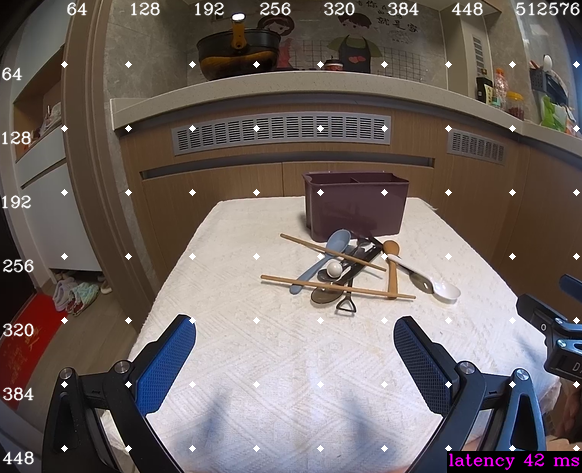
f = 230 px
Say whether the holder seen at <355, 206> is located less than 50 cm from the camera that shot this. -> Yes
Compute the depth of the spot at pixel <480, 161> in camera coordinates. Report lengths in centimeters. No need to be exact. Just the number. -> 55
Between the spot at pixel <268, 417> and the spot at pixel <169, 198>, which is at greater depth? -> spot at pixel <169, 198>
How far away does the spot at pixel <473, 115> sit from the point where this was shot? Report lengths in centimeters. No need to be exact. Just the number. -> 46
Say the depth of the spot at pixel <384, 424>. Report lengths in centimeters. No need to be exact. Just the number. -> 14
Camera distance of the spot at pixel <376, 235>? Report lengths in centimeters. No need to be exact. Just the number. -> 42
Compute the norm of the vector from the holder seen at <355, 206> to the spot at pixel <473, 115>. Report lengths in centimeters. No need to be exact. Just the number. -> 53
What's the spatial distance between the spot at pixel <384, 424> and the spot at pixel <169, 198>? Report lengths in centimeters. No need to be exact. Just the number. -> 73
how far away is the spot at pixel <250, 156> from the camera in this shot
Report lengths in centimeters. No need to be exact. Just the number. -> 59
